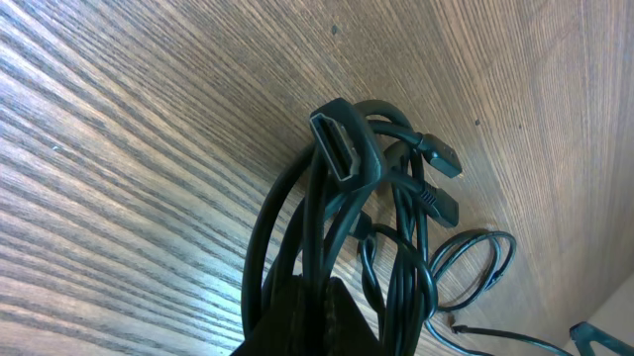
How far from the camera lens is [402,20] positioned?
0.150 meters

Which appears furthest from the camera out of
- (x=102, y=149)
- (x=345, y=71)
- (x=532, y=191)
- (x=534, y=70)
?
(x=532, y=191)

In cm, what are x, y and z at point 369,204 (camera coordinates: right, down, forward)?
(3.2, 1.5, 19.7)

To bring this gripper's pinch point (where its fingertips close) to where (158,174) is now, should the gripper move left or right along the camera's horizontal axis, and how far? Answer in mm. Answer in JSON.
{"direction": "left", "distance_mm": 63}

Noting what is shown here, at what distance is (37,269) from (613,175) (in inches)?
21.61

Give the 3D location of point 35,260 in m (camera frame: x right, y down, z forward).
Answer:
(-0.107, 0.031, 0.120)

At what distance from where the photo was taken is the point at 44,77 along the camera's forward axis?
9.8 cm

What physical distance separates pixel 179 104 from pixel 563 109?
291mm

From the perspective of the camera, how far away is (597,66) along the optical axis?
25.6 cm

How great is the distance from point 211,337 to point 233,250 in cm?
6.2

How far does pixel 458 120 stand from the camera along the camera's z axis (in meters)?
0.202

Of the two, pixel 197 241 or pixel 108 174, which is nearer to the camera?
pixel 108 174

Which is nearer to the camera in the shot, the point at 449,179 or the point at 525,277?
the point at 449,179

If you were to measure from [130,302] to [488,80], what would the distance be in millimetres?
233

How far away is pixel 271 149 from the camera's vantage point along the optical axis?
14.8cm

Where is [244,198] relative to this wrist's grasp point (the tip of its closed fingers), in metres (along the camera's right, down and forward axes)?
(-0.034, -0.025, 0.057)

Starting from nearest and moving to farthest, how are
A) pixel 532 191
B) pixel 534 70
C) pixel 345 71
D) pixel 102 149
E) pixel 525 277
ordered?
1. pixel 102 149
2. pixel 345 71
3. pixel 534 70
4. pixel 532 191
5. pixel 525 277

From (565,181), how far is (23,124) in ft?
1.378

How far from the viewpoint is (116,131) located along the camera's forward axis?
11.4 centimetres

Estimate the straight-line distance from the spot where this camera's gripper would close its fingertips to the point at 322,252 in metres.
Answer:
0.014

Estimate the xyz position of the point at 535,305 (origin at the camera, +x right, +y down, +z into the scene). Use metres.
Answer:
(0.339, 0.197, 0.495)

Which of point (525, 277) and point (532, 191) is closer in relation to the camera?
point (532, 191)

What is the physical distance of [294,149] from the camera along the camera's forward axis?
153mm

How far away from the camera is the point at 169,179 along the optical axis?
0.131m

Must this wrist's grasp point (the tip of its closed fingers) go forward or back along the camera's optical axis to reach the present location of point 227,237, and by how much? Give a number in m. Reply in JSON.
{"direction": "forward", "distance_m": 0.063}

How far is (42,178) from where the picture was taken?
0.358 feet

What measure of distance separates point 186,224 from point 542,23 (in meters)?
0.239
